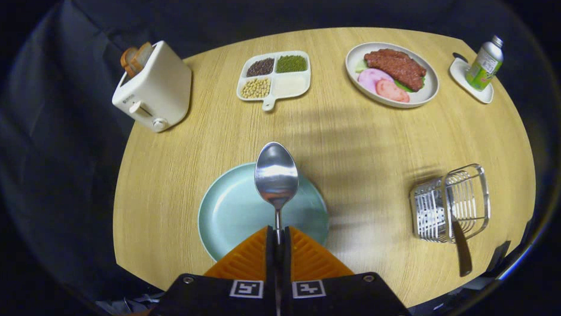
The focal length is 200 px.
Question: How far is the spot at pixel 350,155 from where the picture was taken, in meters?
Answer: The spot at pixel 350,155 sits about 0.310 meters away.

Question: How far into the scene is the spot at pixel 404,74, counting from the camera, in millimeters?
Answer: The camera is 309 millimeters from the spot at pixel 404,74.

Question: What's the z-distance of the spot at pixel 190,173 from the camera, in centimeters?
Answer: Maybe 37.7 centimeters.

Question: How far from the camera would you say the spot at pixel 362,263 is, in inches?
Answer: Around 9.4 inches.

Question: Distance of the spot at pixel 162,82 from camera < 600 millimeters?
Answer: Yes.

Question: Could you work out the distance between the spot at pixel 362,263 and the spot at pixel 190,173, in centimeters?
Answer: Approximately 37.1 centimeters.

